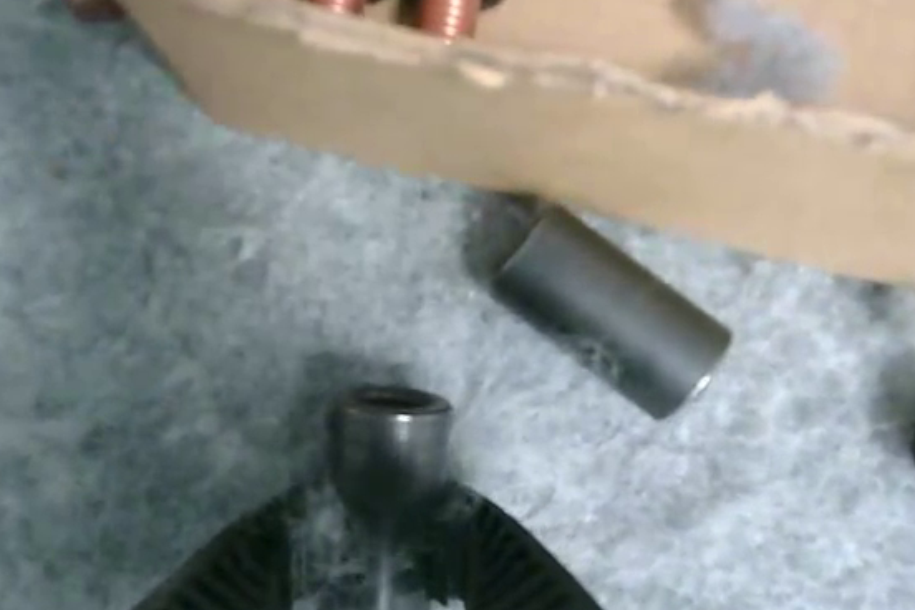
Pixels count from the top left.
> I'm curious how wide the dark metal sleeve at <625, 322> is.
1.6 cm.
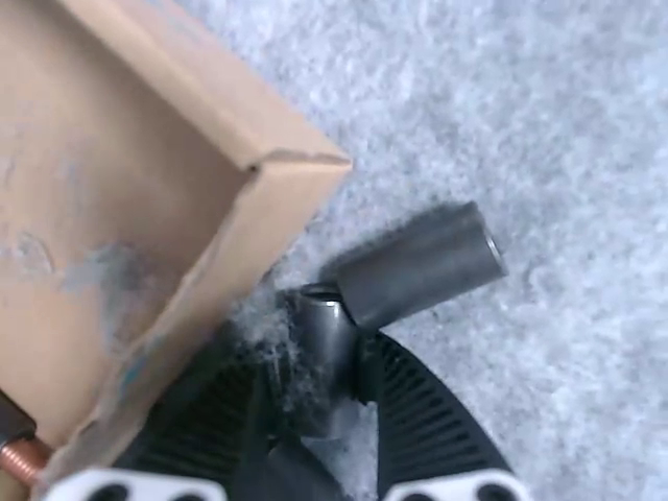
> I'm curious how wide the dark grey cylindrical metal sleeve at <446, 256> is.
1.8 cm.
